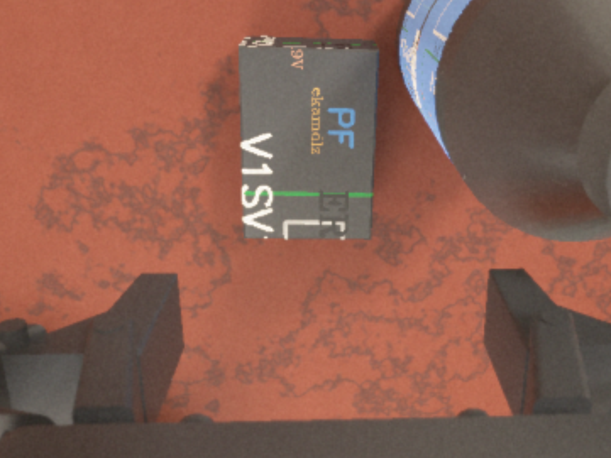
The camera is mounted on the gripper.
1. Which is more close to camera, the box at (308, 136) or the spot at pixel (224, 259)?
The box at (308, 136).
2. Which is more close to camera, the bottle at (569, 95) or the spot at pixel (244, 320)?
The bottle at (569, 95).
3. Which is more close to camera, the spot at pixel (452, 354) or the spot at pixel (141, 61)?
The spot at pixel (141, 61).
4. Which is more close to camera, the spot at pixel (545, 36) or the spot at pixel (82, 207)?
The spot at pixel (545, 36).
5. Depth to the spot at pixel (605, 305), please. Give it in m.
0.278 m.
